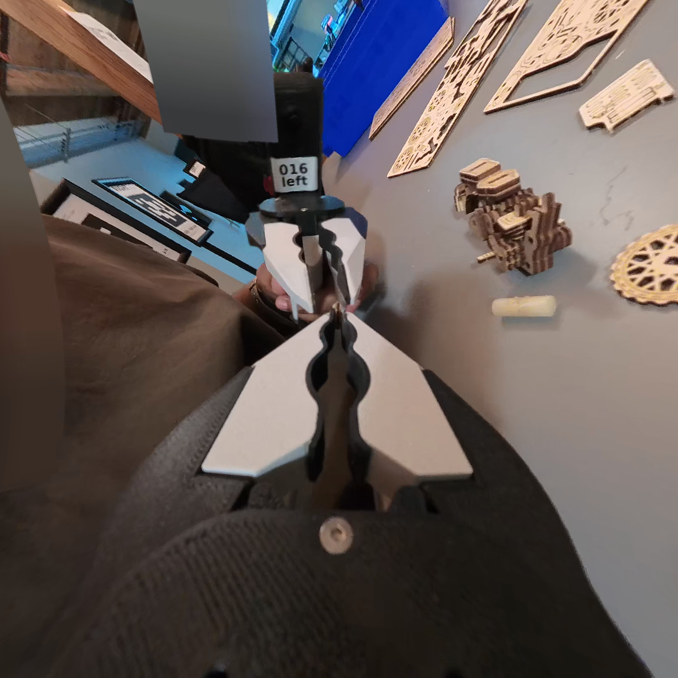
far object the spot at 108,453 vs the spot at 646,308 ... The spot at 108,453
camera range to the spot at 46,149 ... 3.298m
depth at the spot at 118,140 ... 4.567m
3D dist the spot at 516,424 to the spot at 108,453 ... 0.209m
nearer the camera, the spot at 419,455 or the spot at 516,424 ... The spot at 419,455
